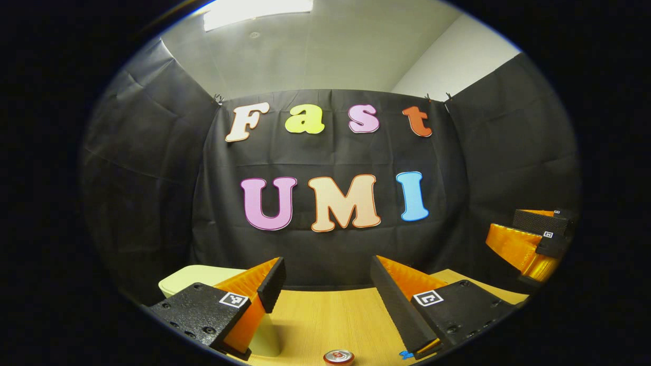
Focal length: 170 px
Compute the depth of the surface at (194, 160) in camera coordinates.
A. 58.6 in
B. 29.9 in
B. 29.9 in
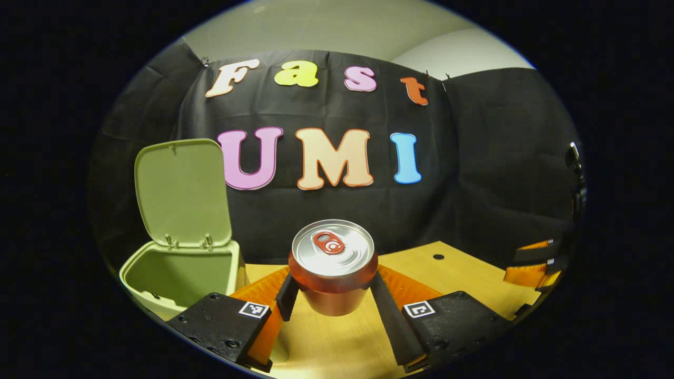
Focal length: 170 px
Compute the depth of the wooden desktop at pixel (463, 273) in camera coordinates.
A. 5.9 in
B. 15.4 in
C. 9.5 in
B. 15.4 in
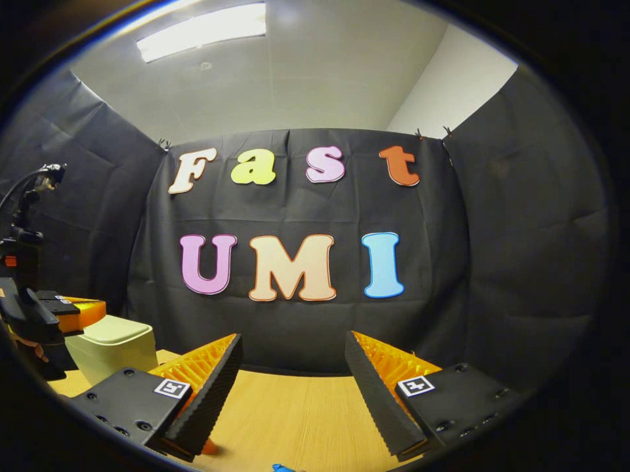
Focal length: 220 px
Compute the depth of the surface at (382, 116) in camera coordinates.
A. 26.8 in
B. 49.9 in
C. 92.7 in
C. 92.7 in
